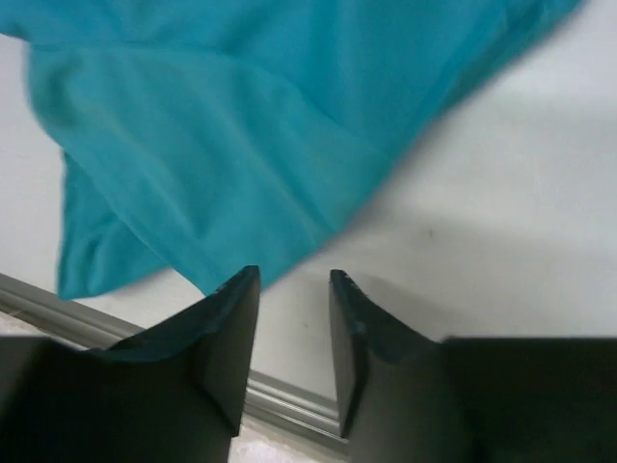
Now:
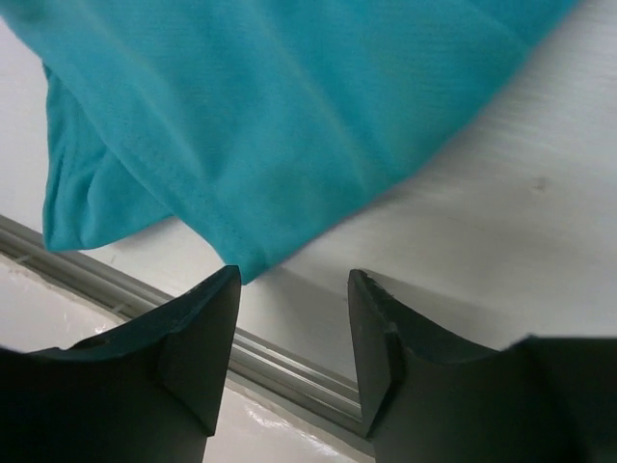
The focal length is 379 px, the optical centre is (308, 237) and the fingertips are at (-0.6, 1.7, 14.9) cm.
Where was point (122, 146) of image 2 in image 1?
[129, 213]
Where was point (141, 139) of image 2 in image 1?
[145, 208]
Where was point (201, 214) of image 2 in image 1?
[191, 263]
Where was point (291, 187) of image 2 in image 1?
[260, 242]
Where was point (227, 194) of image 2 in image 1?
[211, 248]
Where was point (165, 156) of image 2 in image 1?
[163, 221]
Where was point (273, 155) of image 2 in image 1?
[246, 220]
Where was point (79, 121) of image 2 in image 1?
[91, 196]
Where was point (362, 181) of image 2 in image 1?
[310, 236]
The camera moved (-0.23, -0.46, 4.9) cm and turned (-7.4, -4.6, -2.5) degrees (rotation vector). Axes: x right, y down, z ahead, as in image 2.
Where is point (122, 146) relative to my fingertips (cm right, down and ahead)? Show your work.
In image 1: (129, 213)
Lens distortion: small
Corrected for the turn = (129, 213) rotated by (7.4, 4.6, 2.5) degrees = (164, 158)
Parallax in x = 164 − 122 = 42 px
Pixels from centre = 164 − 308 = -144 px
Depth = (focal length × move right − pixels from centre × move ahead) ÷ parallax = (379 × (-0.23) − (-144) × 4.9) ÷ 42 = (-87.17 − (-705.6)) ÷ 42 = 618.43 ÷ 42 = 14.7 cm
Right of the camera = (x − centre x) × depth ÷ focal length = (122 − 308) × 14.7 ÷ 379 = -7.2 cm
Down from the camera = (y − centre y) × depth ÷ focal length = (146 − 237) × 14.7 ÷ 379 = -3.5 cm
Offset = (right, down, depth) − fingertips = (-7.2, -3.5, 14.7) − (-0.6, 1.7, 14.9) = (-6.6, -5.2, -0.2) cm
Between the fingers? no
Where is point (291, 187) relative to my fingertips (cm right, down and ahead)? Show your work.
In image 1: (260, 242)
Lens distortion: small
Corrected for the turn = (260, 242) rotated by (7.4, 4.6, 2.5) degrees = (291, 192)
Parallax in y = 192 − 187 = 5 px, too small to triangulate
Depth ≈ 14.1 cm
Right of the camera = (x − centre x) × depth ÷ focal length = (291 − 308) × 14.1 ÷ 379 = -0.6 cm
Down from the camera = (y − centre y) × depth ÷ focal length = (187 − 237) × 14.1 ÷ 379 = -1.9 cm
Offset = (right, down, depth) − fingertips = (-0.6, -1.9, 14.1) − (-0.6, 1.7, 14.9) = (0.0, -3.6, -0.8) cm
Between the fingers? no
